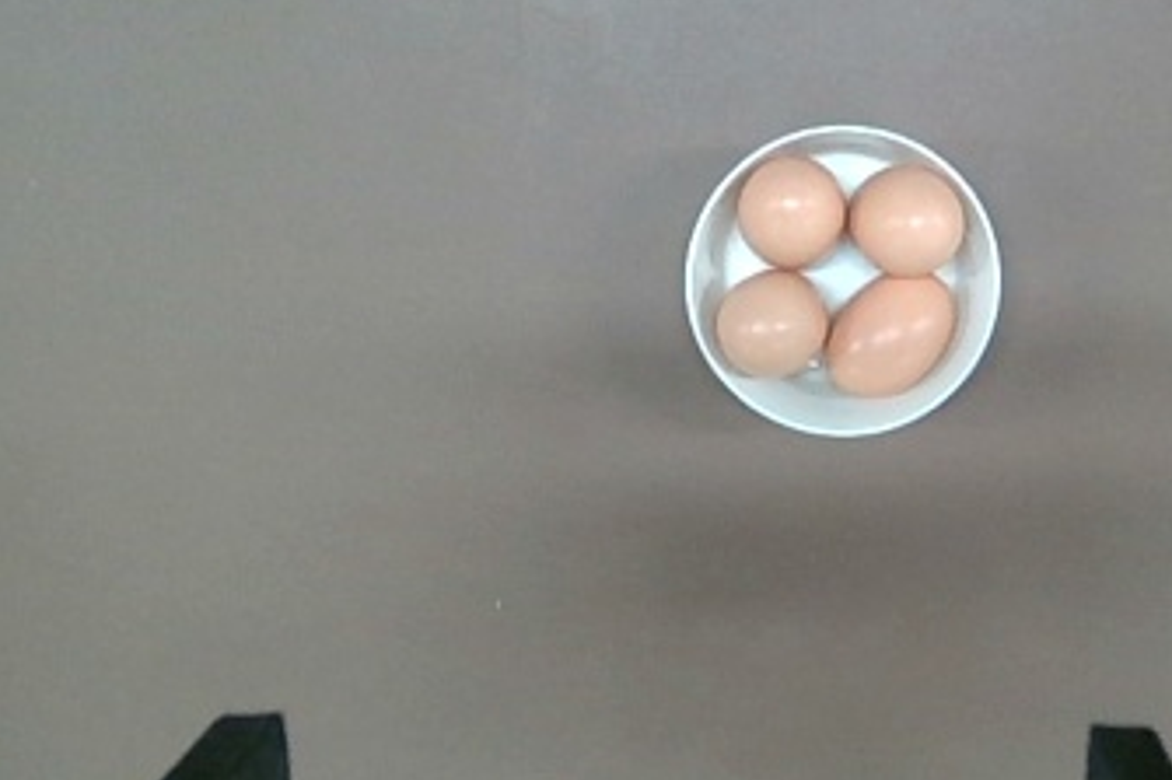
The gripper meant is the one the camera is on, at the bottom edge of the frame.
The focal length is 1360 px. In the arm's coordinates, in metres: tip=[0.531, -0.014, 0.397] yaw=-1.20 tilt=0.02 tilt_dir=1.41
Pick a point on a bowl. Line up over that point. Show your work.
Bowl: pixel (806, 403)
Where the gripper would land: (767, 322)
Gap right in the picture ≈ 0.014 m
Gap up in the picture ≈ -0.036 m
Picture right, in the arm's axes = (cos(yaw), sin(yaw)) = (cos(-1.20), sin(-1.20)) = (0.362, -0.932)
Picture up, in the arm's axes = (-sin(yaw), cos(yaw)) = (0.932, 0.362)
Move = gap right × picture right + gap up × picture up = 0.014 × (0.362, -0.932) + (-0.036) × (0.932, 0.362) = (-0.028, -0.026) m
Target = tip + move = (0.531, -0.014) + (-0.028, -0.026) = (0.503, -0.040) m
Length of the move = √((-0.028)² + (-0.026)²) = 0.038 m
Lined up already (within 0.02 m)? 0.038 ≥ 0.02, so no
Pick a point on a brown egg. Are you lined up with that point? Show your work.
Brown egg: pixel (907, 222)
Where the gripper would land: (767, 322)
Gap right in the picture ≈ 0.053 m
Gap up in the picture ≈ 0.037 m
Picture right, in the arm's axes = (cos(yaw), sin(yaw)) = (cos(-1.20), sin(-1.20)) = (0.362, -0.932)
Picture up, in the arm's axes = (-sin(yaw), cos(yaw)) = (0.932, 0.362)
Move = gap right × picture right + gap up × picture up = 0.053 × (0.362, -0.932) + 0.037 × (0.932, 0.362) = (0.054, -0.036) m
Target = tip + move = (0.531, -0.014) + (0.054, -0.036) = (0.585, -0.050) m
Length of the move = √(0.054² + (-0.036)²) = 0.065 m
Lined up (within 0.02 m)? 0.065 ≥ 0.02, so no
